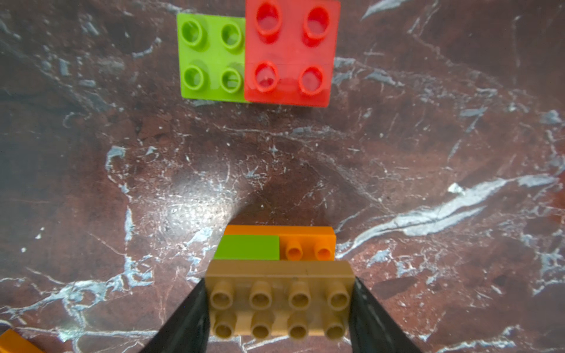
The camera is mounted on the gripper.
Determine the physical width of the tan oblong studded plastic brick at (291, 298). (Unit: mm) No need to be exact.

About 32 millimeters.

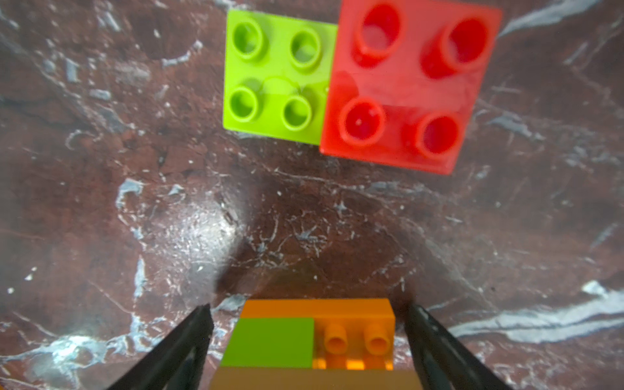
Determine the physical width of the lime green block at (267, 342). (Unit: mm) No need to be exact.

About 17 millimeters.

